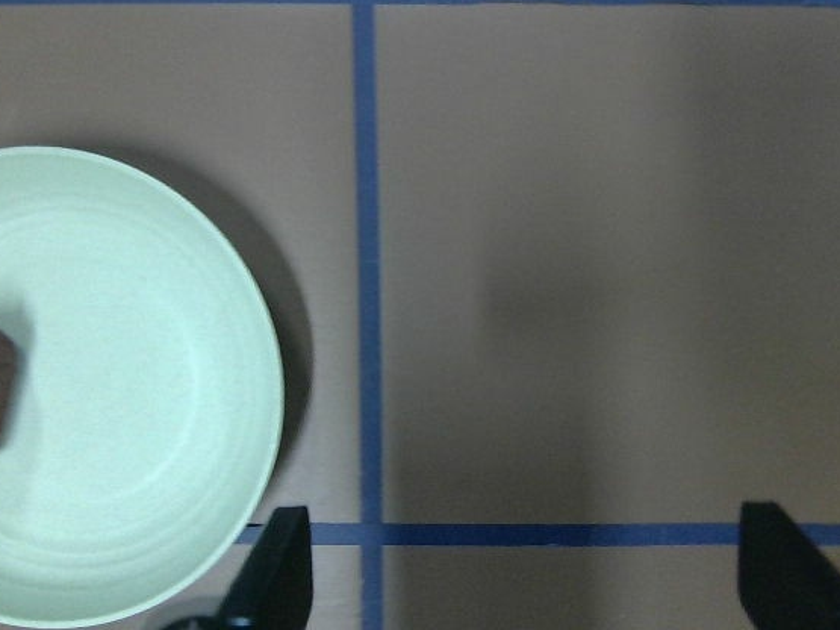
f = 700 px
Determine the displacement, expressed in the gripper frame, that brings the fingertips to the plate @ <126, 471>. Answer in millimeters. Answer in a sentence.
You'd move 164 millimeters to the left, 49 millimeters down and 148 millimeters forward.
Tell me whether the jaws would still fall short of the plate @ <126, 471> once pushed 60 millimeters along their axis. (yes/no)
yes
